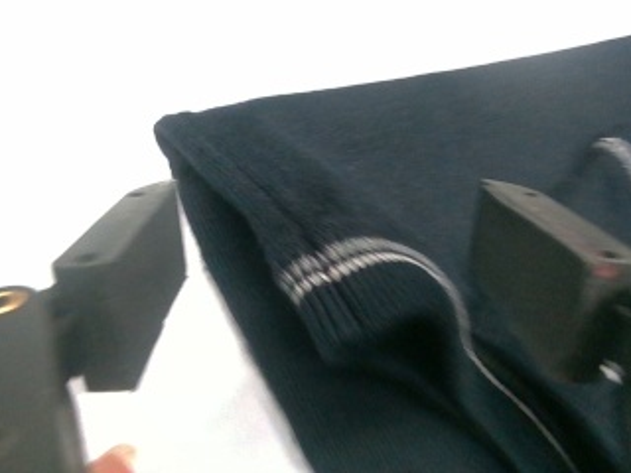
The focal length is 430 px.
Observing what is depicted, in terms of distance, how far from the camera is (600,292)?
73 millimetres

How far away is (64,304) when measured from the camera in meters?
0.069

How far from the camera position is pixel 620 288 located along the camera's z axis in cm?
7.3

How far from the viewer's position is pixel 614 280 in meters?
0.072

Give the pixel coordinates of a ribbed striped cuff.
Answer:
[353,276]

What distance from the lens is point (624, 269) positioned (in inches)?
2.84

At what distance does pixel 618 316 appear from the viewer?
7.3 cm
